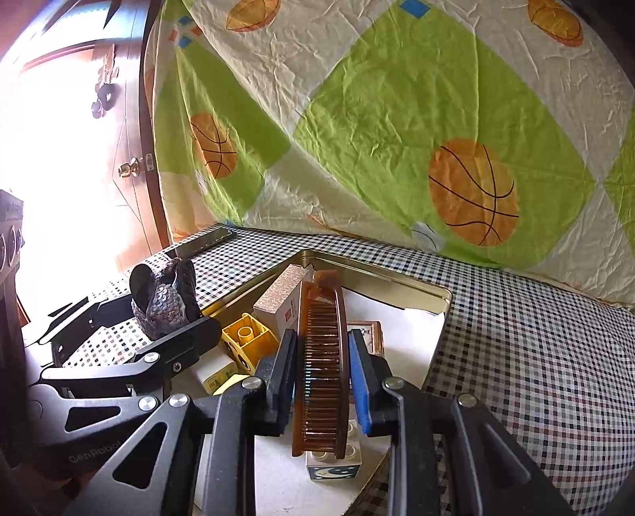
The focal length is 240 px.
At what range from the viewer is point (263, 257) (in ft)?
1.376

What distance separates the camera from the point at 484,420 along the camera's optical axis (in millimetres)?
53

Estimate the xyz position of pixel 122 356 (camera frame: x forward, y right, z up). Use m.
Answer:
(0.209, -0.239, -0.100)

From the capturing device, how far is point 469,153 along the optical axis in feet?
0.883

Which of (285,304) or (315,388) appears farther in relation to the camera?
(285,304)

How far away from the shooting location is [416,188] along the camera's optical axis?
1.096 feet

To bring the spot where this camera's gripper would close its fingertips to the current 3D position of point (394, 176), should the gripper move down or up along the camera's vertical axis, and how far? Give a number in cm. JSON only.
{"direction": "up", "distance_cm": 18.5}

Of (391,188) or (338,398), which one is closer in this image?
(338,398)

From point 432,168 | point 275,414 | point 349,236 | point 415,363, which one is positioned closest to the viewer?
point 275,414

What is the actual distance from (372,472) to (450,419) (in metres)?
0.108

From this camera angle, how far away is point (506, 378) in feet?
0.583

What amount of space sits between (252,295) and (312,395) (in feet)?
0.601

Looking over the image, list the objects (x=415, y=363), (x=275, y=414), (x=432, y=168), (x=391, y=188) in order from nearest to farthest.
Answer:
(x=275, y=414), (x=415, y=363), (x=432, y=168), (x=391, y=188)

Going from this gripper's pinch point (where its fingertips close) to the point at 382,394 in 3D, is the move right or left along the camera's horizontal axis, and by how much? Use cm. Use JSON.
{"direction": "right", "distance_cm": 2.0}

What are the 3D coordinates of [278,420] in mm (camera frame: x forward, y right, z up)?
(67, -13, -47)

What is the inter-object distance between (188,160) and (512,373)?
744mm

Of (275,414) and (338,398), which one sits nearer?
(275,414)

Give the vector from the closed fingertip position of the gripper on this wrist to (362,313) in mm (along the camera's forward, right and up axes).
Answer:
(146, 47, -10)

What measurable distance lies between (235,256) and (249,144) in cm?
22.7

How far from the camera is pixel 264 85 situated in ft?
1.108

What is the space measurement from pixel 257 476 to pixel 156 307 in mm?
131

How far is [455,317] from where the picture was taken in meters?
0.266

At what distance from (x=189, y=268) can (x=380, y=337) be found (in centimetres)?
15.3

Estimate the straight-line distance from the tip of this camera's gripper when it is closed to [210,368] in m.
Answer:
0.117

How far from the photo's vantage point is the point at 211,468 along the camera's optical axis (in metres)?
0.040

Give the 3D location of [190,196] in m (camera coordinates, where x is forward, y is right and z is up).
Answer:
(0.581, -0.359, 0.213)

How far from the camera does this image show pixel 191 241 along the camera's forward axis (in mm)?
492
